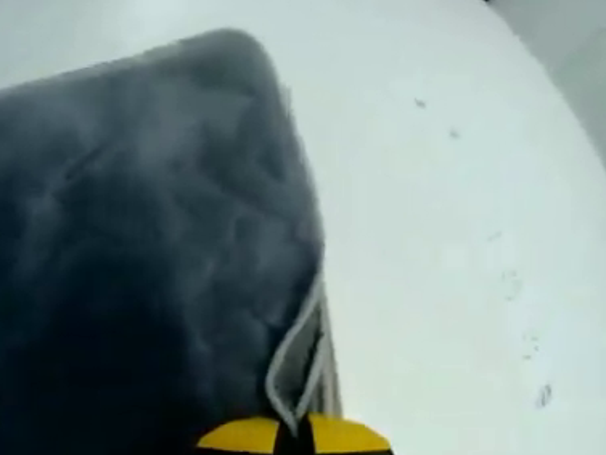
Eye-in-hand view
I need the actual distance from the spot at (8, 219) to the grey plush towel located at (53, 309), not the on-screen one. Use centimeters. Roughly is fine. 4 cm.
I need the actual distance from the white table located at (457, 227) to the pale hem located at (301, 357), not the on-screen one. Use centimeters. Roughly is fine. 13 cm.
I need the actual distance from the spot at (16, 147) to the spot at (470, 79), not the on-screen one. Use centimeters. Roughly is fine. 38 cm.
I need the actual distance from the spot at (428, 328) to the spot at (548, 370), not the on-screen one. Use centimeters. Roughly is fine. 13 cm.
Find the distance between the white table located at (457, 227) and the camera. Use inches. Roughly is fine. 8 in.
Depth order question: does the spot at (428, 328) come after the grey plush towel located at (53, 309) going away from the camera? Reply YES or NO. YES.
